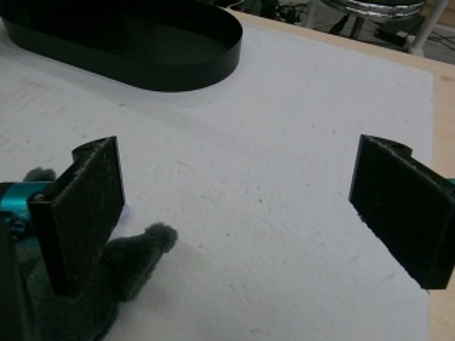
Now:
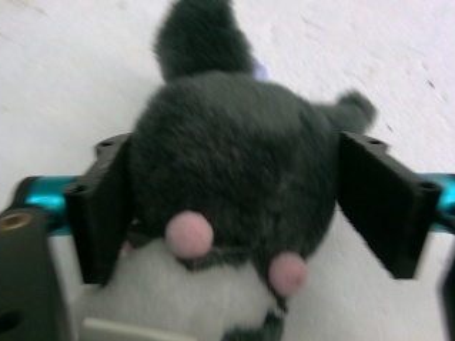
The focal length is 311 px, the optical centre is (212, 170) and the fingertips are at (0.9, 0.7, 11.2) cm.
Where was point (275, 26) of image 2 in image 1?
[157, 167]
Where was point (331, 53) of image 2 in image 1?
[193, 183]
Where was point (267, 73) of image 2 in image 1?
[145, 202]
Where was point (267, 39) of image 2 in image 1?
[150, 176]
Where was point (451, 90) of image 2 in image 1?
[274, 203]
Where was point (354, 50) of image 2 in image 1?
[210, 180]
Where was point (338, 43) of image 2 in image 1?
[199, 176]
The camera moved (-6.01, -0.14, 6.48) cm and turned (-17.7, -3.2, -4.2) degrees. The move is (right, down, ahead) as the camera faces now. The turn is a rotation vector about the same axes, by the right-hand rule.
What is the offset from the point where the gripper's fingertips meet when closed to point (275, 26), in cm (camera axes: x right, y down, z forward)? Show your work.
Match in image 1: (157, 167)
Lens distortion: small
With the camera's turn undone = (157, 167) rotated by (17.7, 3.2, 4.2) degrees = (176, 64)
Shift in x = 176 - 275 = -99 px
Pixels from centre = 176 - 212 = -36 px
Depth = (focal length * move right - pixels from centre * move ahead) / shift = (311 * (-6.01) - (-36) * 6.48) / (-99) = (-1869.11 - (-233.28)) / (-99) = -1635.83 / (-99) = 16.5 cm
Right of the camera = (x - centre x) * depth / focal length = (275 - 212) * 16.5 / 311 = 3.3 cm
Down from the camera = (y - centre y) * depth / focal length = (26 - 170) * 16.5 / 311 = -7.6 cm
From the fingertips = (right, down, depth) - fingertips = (3.3, -7.6, 16.5) - (0.9, 0.7, 11.2) = (2.4, -8.3, 5.3) cm
Between the fingers? no
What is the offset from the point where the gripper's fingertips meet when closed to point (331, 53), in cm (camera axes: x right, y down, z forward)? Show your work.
Match in image 1: (193, 183)
Lens distortion: small
With the camera's turn undone = (193, 183) rotated by (17.7, 3.2, 4.2) degrees = (213, 84)
Shift in x = 213 - 331 = -118 px
Pixels from centre = 213 - 212 = 1 px
Depth = (focal length * move right - pixels from centre * move ahead) / shift = (311 * (-6.01) - 1 * 6.48) / (-118) = (-1869.11 - 6.48) / (-118) = -1875.59 / (-118) = 15.9 cm
Right of the camera = (x - centre x) * depth / focal length = (331 - 212) * 15.9 / 311 = 6.1 cm
Down from the camera = (y - centre y) * depth / focal length = (53 - 170) * 15.9 / 311 = -6.0 cm
From the fingertips = (right, down, depth) - fingertips = (6.1, -6.0, 15.9) - (0.9, 0.7, 11.2) = (5.2, -6.7, 4.7) cm
Between the fingers? no
